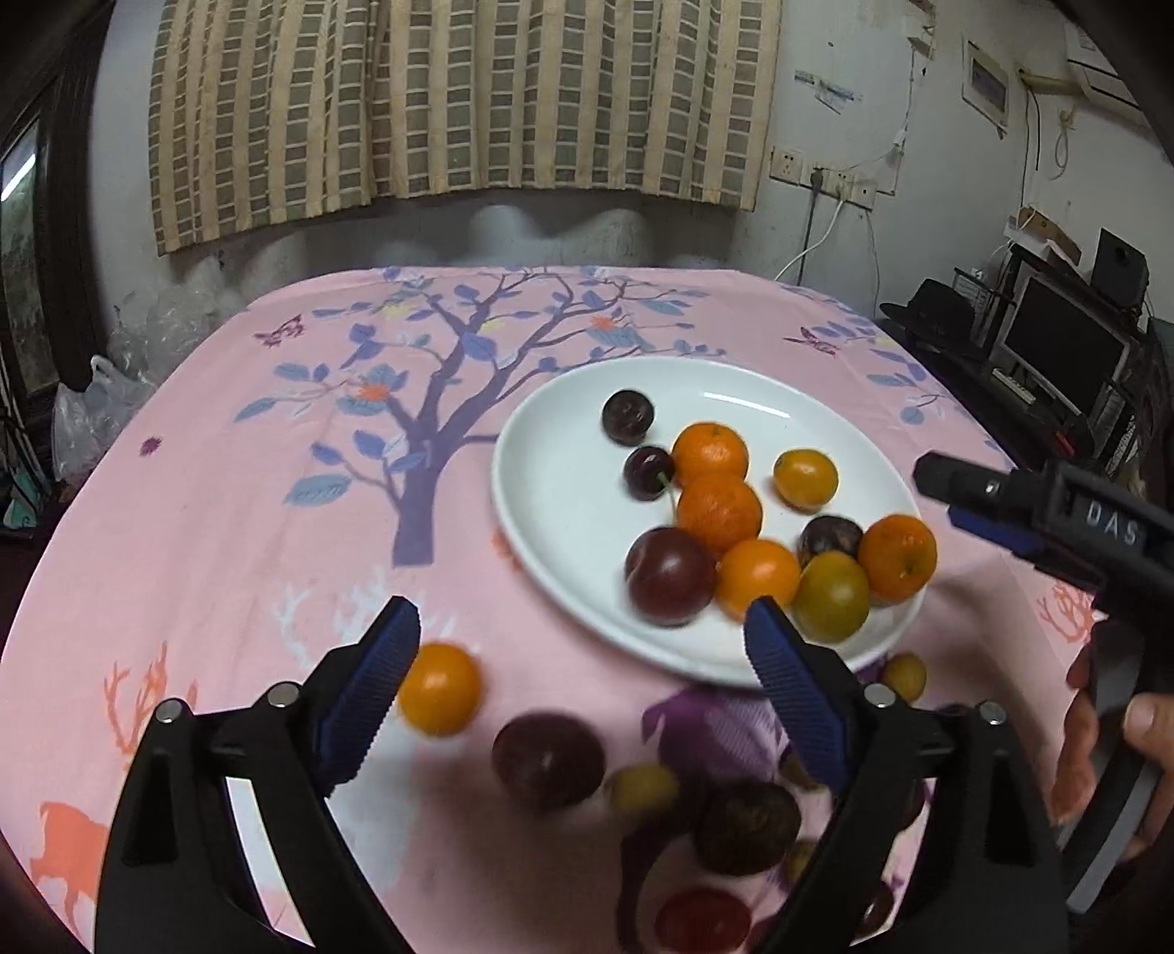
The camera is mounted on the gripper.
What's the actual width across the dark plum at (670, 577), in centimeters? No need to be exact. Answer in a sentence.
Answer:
The estimated width of the dark plum at (670, 577) is 4 cm.
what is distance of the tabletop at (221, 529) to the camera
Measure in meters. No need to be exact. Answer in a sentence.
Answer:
The depth of the tabletop at (221, 529) is 0.21 m.
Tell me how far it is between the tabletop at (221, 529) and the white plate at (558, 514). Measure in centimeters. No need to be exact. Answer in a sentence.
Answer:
distance from the tabletop at (221, 529) to the white plate at (558, 514) is roughly 21 cm
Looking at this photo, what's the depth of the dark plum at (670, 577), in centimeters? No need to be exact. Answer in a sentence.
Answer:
The distance between the lens and the dark plum at (670, 577) is 18 cm.
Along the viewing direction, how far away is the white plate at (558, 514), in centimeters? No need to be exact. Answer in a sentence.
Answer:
Seen from the camera, the white plate at (558, 514) lies at a depth of 24 cm.
